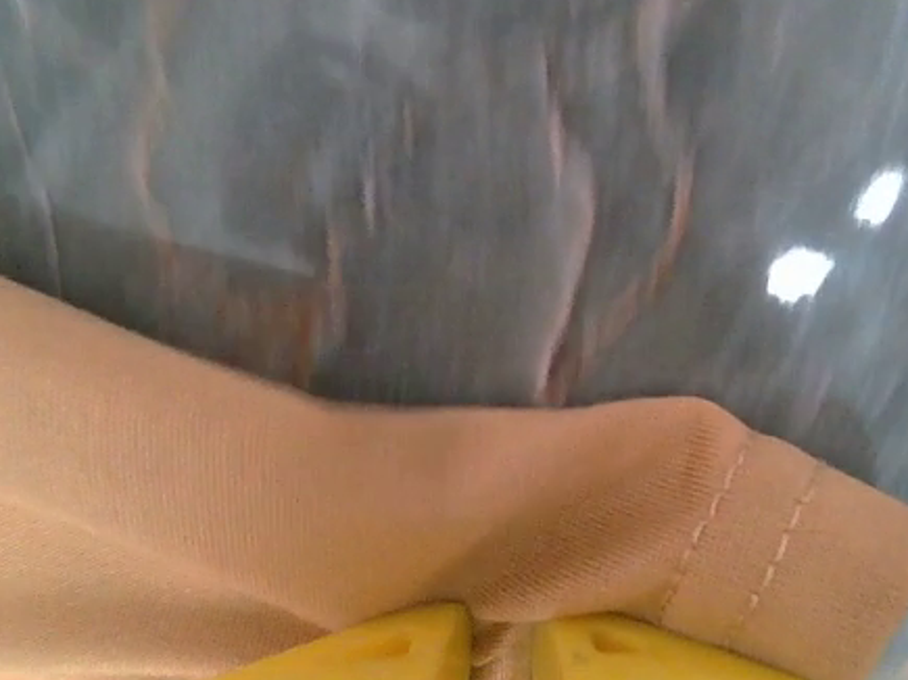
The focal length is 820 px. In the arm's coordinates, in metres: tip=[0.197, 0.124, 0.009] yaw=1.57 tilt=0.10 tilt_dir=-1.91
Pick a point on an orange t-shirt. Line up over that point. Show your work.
Orange t-shirt: at (138, 462)
Spot straight below the gripper: (504, 635)
Error right in the image ≈ -0.036 m
Error up in the image ≈ 0.024 m
Image right, in the arm's axes = (cos(yaw), sin(yaw)) = (cos(1.57), sin(1.57)) = (0.001, 1.000)
Image up, in the arm's axes = (-sin(yaw), cos(yaw)) = (-1.000, 0.001)
Move = error right * image right + error up * image up = -0.036 * (0.001, 1.000) + 0.024 * (-1.000, 0.001) = (-0.024, -0.036) m
New position = tip + move = (0.197, 0.124) + (-0.024, -0.036) = (0.173, 0.088) m
Length of the move = sqrt((-0.024)^2 + (-0.036)^2) = 0.043 m
Already lined up (within 0.02 m)? 0.043 >= 0.02, so no
